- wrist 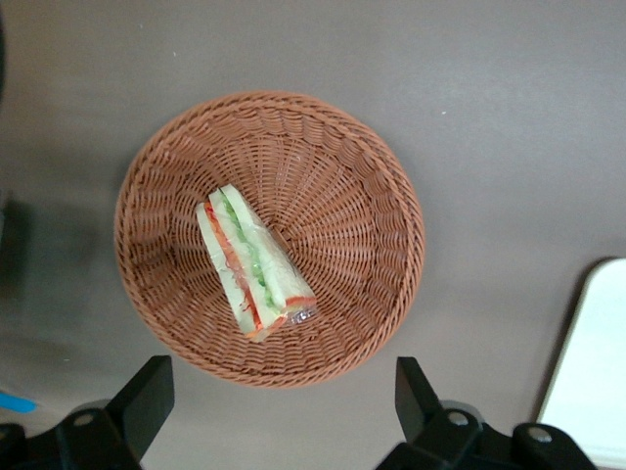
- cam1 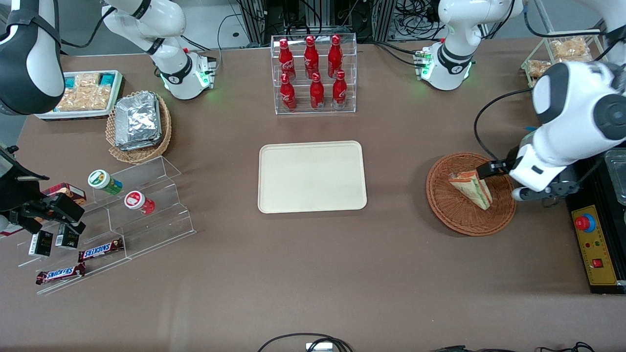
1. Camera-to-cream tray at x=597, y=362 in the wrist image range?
43.9 centimetres
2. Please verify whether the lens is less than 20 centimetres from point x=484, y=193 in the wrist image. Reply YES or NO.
NO
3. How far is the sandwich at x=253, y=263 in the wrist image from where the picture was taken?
32.2 centimetres
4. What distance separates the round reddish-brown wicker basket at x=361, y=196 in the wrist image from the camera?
38.3 centimetres
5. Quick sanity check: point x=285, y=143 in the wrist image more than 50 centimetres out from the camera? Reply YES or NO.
NO
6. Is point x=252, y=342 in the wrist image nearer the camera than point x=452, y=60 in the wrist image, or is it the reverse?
Point x=452, y=60 in the wrist image
